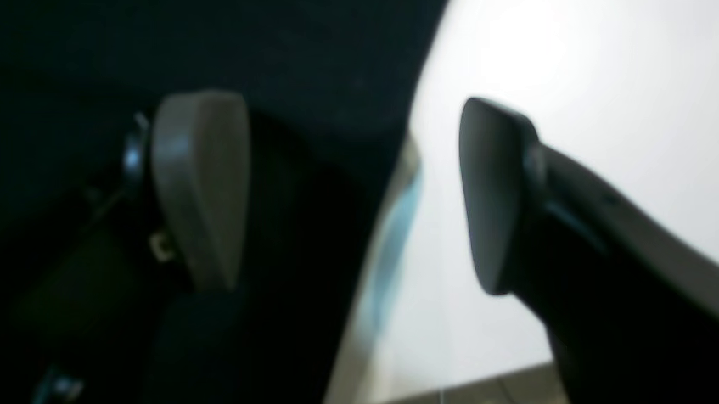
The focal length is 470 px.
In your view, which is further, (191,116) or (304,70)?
(304,70)

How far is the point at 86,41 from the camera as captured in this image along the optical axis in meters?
0.11

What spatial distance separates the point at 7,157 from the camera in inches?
4.21

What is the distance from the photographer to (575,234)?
7.2 cm

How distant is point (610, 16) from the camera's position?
0.450 feet

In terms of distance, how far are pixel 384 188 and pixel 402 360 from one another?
48 millimetres

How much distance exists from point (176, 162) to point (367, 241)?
0.06 meters

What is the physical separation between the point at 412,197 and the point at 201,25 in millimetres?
71

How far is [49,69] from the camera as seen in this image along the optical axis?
0.11m

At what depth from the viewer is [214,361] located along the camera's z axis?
0.12m

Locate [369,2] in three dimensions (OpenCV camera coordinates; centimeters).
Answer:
(0.3, -5.4, 12.1)

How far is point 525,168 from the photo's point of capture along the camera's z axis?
0.261ft

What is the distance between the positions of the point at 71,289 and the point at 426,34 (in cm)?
10.2

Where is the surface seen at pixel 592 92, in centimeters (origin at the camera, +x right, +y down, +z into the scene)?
(6.9, -3.3, 13.8)

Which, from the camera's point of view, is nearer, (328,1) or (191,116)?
(191,116)

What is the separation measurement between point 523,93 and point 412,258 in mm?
57

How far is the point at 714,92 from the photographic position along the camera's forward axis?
14.7 centimetres

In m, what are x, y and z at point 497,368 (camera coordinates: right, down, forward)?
(0.040, 0.048, 0.139)

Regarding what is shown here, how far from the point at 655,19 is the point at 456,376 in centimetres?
12.3

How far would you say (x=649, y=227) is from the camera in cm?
6.9
